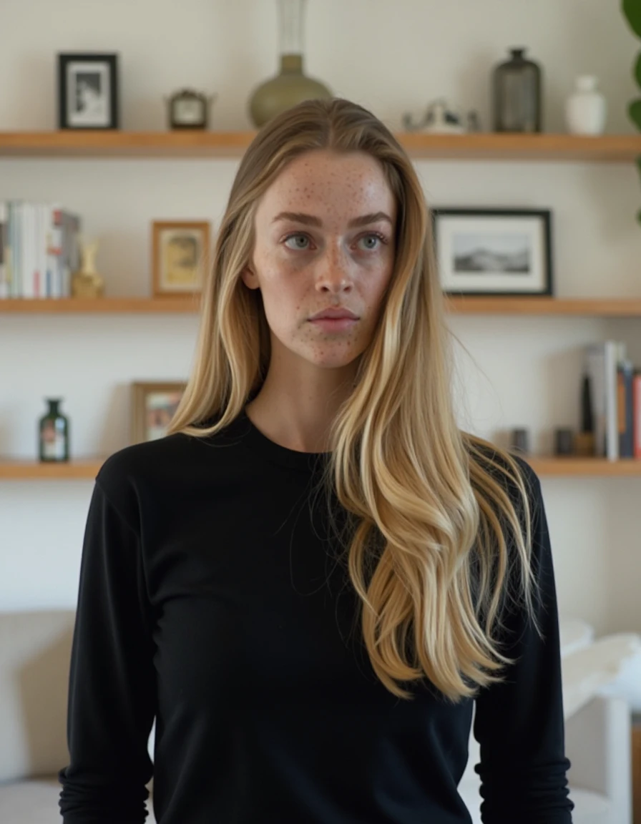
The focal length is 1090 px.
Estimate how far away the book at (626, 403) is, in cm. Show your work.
Edges: (625, 359), (625, 458)
Actual span ≈ 28.2 cm
Apparent span = 458 − 359 = 99 px
Distance from the camera = focal length × actual span / apparent span = 1090 × 28.2 / 99 = 310.5 cm
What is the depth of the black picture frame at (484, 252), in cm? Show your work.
Edges: (435, 251), (552, 251)
Actual span ≈ 34.3 cm
Apparent span = 552 − 435 = 117 px
Distance from the camera = focal length × actual span / apparent span = 1090 × 34.3 / 117 = 319.5 cm
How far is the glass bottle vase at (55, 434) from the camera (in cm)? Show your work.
Edges: (54, 398), (53, 462)
Actual span ≈ 17.9 cm
Apparent span = √((54 − 53)² + (462 − 398)²) = 64 px
Distance from the camera = focal length × actual span / apparent span = 1090 × 17.9 / 64 = 304.9 cm
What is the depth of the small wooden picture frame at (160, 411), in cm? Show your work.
Edges: (156, 382), (156, 439)
Actual span ≈ 16.6 cm
Apparent span = 439 − 382 = 57 px
Distance from the camera = focal length × actual span / apparent span = 1090 × 16.6 / 57 = 317.4 cm
